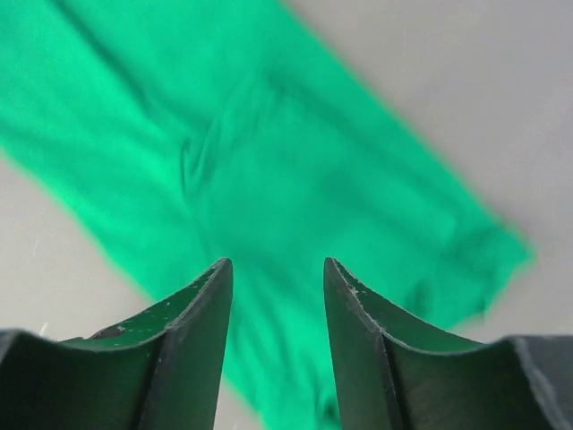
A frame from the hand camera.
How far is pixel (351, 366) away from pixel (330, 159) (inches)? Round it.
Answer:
7 inches or so.
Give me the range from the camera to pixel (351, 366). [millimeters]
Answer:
Approximately 92 millimeters.
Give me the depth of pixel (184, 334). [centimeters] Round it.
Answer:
About 8 centimeters.
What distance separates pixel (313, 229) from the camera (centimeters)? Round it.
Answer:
The depth is 25 centimeters.
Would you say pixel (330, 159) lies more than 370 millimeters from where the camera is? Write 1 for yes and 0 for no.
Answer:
0
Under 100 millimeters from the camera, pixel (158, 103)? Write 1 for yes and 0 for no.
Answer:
0
